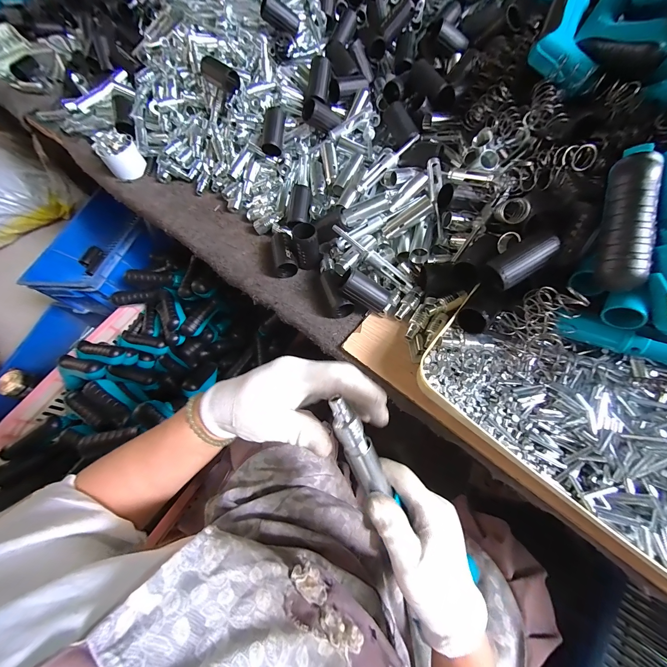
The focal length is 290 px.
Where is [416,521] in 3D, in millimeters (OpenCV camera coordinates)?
(69, 156, 238)

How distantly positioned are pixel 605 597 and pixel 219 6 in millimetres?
1104

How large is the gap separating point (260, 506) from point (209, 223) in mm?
450

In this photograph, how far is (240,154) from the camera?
1.593 feet

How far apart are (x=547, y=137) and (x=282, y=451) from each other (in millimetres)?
547

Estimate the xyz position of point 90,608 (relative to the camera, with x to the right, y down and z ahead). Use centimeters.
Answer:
(-13.9, 15.8, 16.4)

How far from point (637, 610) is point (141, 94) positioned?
1184 millimetres

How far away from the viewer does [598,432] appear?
258mm

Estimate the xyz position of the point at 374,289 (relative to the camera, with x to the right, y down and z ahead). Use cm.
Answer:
(5.1, -5.5, 35.6)

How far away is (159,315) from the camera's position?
0.69 meters

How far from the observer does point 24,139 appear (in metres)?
1.33

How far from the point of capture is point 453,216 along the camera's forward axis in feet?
1.19

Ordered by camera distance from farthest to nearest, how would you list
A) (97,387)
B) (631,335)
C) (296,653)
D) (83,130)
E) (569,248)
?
(83,130) → (97,387) → (569,248) → (631,335) → (296,653)

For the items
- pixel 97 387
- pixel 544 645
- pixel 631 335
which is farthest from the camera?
pixel 97 387

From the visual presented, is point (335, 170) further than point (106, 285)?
No

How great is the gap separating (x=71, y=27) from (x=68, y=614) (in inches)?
46.84

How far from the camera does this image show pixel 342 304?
365 mm

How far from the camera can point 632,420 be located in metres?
0.26

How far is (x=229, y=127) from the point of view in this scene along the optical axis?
0.49m

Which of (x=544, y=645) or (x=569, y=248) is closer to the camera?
(x=569, y=248)

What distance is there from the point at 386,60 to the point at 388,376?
0.57m

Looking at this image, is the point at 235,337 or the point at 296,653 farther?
the point at 235,337

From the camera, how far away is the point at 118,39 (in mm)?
652
